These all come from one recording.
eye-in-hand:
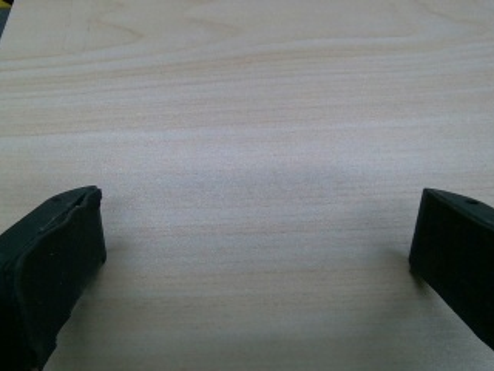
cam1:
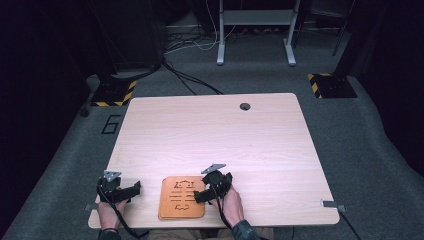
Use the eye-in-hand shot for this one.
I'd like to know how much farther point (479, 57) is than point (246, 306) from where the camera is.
4.7 cm.
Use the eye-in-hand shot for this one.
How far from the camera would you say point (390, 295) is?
9.6 cm.
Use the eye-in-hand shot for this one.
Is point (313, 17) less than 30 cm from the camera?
Yes.
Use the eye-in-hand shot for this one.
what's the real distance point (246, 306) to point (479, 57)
13.5 cm.
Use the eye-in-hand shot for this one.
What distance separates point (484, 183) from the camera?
11.4 cm.
